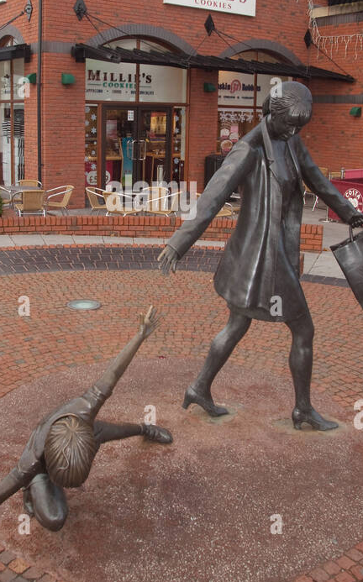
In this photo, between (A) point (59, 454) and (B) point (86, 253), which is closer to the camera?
(A) point (59, 454)

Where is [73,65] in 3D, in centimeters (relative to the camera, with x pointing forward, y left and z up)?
(1447, 246, 513)

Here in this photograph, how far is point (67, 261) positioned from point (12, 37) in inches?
303

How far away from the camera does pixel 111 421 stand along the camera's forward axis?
5.05 metres

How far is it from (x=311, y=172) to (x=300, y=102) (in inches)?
24.7

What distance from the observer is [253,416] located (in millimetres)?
5300

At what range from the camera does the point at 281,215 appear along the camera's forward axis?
474cm

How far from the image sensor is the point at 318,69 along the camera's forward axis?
706 inches

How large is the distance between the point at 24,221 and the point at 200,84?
22.8 feet

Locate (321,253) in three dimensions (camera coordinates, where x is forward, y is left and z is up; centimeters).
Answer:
(1204, -253, 70)

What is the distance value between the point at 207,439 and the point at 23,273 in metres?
5.62

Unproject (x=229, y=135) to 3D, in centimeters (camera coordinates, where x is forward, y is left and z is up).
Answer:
(1839, -137, 442)

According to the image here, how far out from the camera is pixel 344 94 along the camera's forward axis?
60.6ft

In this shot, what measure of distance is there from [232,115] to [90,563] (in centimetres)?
1618

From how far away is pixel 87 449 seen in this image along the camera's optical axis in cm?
348

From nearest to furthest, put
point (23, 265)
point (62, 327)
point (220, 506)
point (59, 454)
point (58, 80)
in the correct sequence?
1. point (59, 454)
2. point (220, 506)
3. point (62, 327)
4. point (23, 265)
5. point (58, 80)

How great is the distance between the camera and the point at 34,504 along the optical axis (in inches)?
148

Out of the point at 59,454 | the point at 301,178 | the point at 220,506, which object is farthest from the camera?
the point at 301,178

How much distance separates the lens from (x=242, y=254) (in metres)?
4.74

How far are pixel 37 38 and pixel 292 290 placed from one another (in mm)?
11510

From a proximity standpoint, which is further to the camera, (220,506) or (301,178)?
(301,178)

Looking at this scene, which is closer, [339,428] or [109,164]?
[339,428]

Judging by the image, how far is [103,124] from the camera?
15813 millimetres
